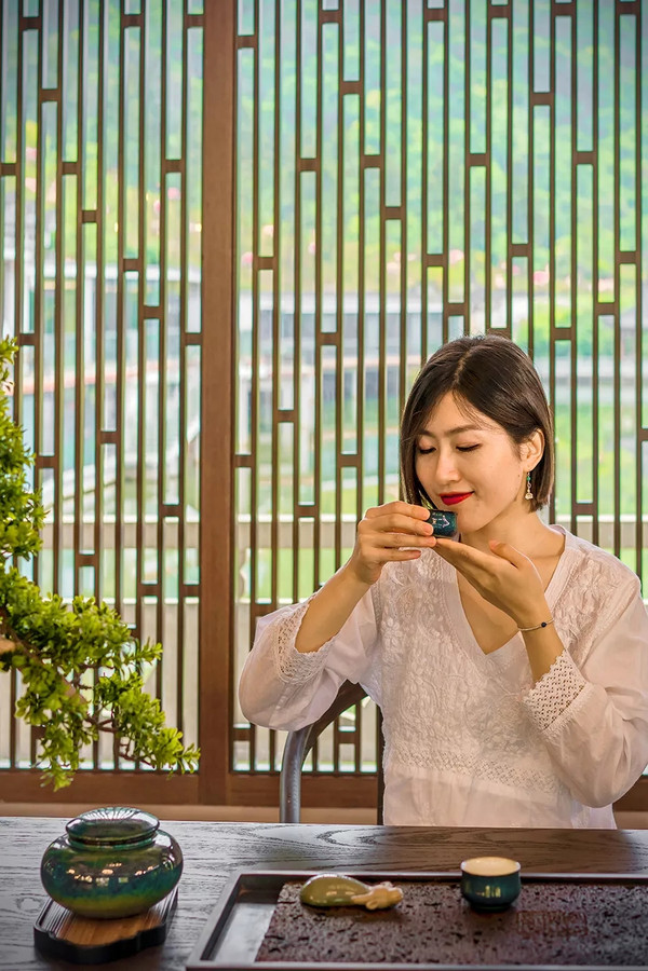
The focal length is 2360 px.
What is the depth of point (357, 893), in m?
2.001
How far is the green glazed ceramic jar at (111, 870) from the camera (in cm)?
198.0
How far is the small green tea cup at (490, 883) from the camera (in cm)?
198.2
